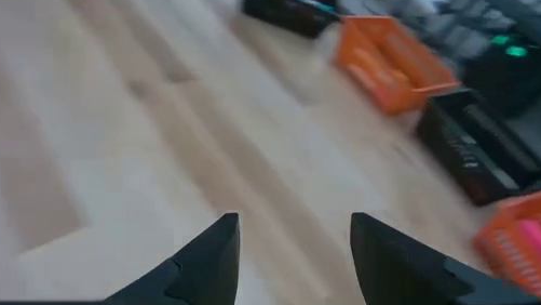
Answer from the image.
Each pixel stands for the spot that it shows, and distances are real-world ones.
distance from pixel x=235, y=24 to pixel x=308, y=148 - 224 millimeters
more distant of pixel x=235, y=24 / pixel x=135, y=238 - pixel x=235, y=24
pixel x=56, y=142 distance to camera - 286 millimeters
